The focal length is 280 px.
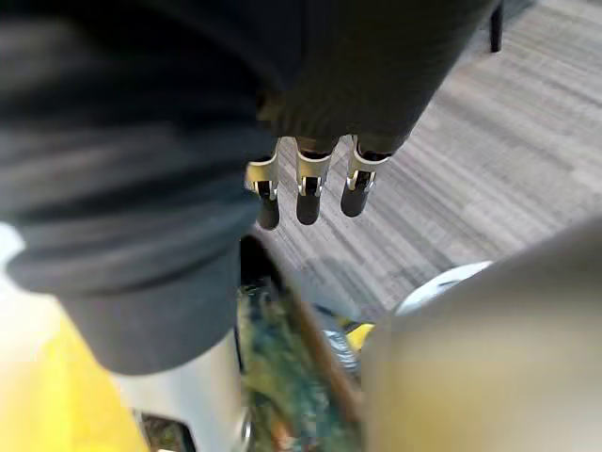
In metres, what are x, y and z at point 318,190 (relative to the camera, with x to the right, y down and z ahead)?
(0.015, -0.029, 0.171)

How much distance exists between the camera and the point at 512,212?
50.9 cm

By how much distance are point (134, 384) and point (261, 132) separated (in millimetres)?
60

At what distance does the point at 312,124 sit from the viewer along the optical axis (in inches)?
3.13

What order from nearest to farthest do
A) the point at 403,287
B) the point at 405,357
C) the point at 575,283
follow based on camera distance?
1. the point at 575,283
2. the point at 405,357
3. the point at 403,287

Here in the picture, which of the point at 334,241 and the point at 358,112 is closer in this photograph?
the point at 358,112

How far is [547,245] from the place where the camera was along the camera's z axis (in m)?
0.10

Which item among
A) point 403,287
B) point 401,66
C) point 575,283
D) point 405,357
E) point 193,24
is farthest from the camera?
point 403,287

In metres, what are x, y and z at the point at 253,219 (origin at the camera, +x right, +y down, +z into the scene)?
(-0.009, -0.004, 0.064)

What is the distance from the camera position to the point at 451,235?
1.796 ft

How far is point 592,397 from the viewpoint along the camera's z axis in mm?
75

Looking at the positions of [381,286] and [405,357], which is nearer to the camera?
[405,357]

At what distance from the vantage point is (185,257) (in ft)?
0.17

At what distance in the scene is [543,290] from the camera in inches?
3.61

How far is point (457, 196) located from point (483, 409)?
0.55 metres

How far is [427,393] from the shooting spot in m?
0.11

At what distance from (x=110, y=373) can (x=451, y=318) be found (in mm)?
112

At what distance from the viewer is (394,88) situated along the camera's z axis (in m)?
0.07

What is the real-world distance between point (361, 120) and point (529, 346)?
87 mm

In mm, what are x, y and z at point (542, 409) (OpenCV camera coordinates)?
(73, 50, 82)

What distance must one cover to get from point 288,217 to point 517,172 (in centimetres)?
48.4

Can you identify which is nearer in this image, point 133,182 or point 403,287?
point 133,182
